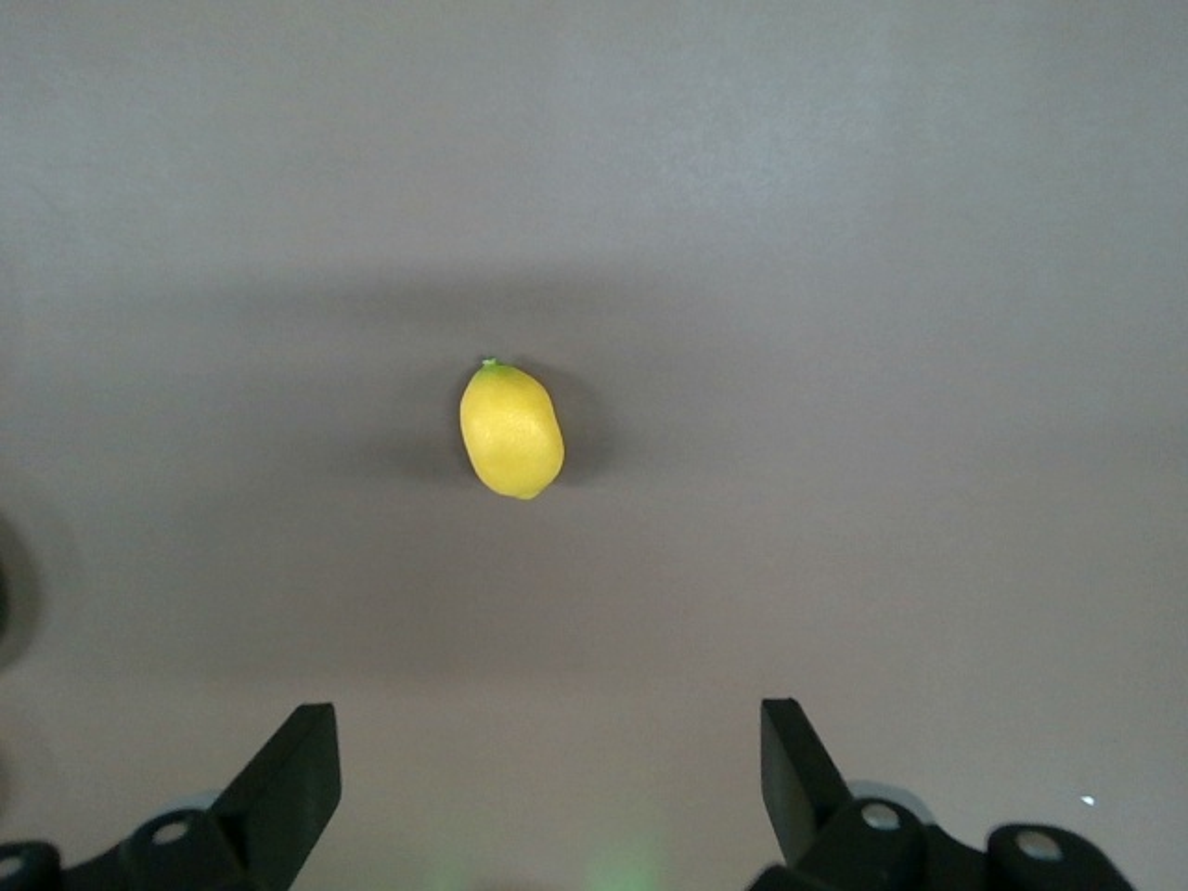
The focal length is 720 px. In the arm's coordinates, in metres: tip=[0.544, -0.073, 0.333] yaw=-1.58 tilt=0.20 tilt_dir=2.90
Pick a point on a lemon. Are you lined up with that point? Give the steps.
Lemon: pixel (509, 418)
Where the gripper would land: (600, 385)
Error right in the picture ~ -0.055 m
Error up in the picture ~ -0.011 m
Picture right, in the arm's axes = (cos(yaw), sin(yaw)) = (cos(-1.58), sin(-1.58)) = (-0.009, -1.000)
Picture up, in the arm's axes = (-sin(yaw), cos(yaw)) = (1.000, -0.009)
Move = error right * picture right + error up * picture up = -0.055 * (-0.009, -1.000) + (-0.011) * (1.000, -0.009) = (-0.011, 0.055) m
Goal = tip + move = (0.544, -0.073) + (-0.011, 0.055) = (0.533, -0.018) m
Distance to move = sqrt((-0.011)**2 + 0.055**2) = 0.056 m
Lined up (within 0.02 m)? 0.056 >= 0.02, so no
